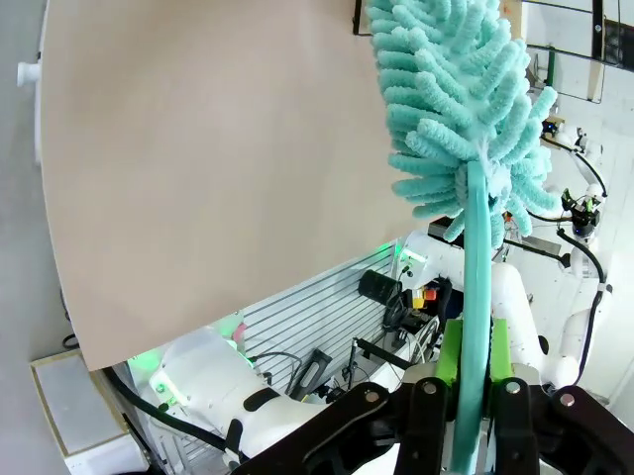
Input: Estimate, in the real 3D scene, the distance from point [452, 56] to point [436, 33].
Output: approx. 1.4 centimeters
Input: Where along the depth axis is point [436, 33], counting from the camera?
Output: approx. 14.2 centimeters
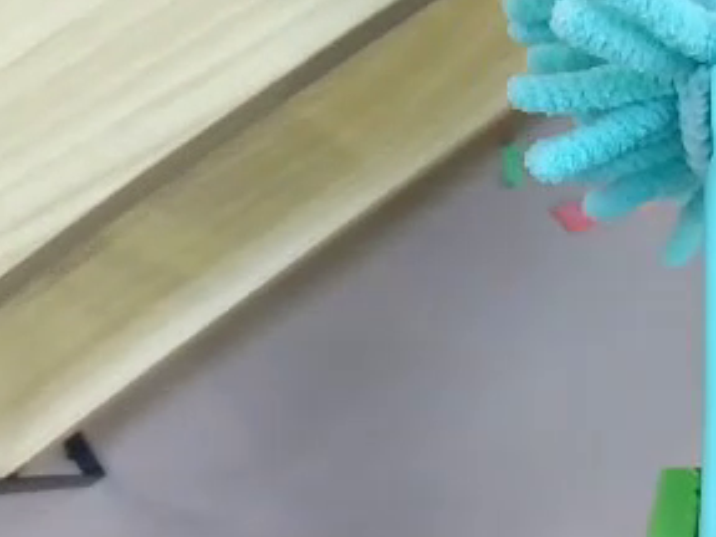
Input: Estimate, in the real 3D scene, the distance from point [130, 441] to point [714, 43].
Output: approx. 40.5 centimeters
Input: Where along the depth axis is point [257, 336], counting from the camera?
Output: approx. 51.8 centimeters
